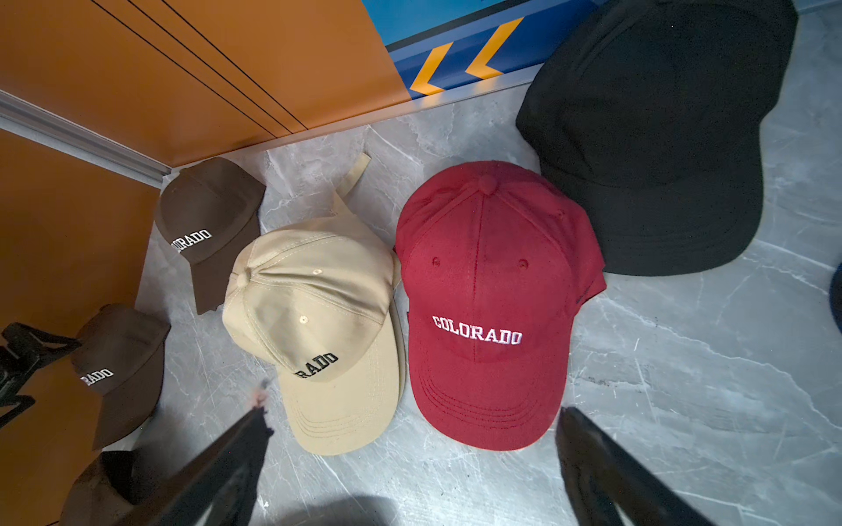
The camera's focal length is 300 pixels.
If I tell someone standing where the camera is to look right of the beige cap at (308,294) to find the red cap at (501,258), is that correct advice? yes
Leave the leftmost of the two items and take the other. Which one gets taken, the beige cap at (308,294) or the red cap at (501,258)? the red cap
